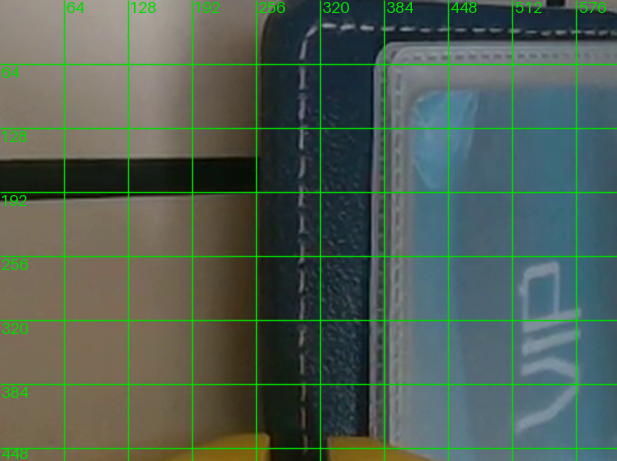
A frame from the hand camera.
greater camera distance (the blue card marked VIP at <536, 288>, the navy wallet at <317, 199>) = blue card marked VIP
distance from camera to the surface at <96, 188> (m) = 0.088
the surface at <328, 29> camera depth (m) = 0.087
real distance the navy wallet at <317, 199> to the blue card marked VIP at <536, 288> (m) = 0.035
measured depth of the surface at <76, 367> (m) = 0.089
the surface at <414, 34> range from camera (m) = 0.093
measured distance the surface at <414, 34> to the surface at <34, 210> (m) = 0.043
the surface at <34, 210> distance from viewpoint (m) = 0.085
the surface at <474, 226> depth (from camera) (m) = 0.102
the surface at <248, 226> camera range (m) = 0.098
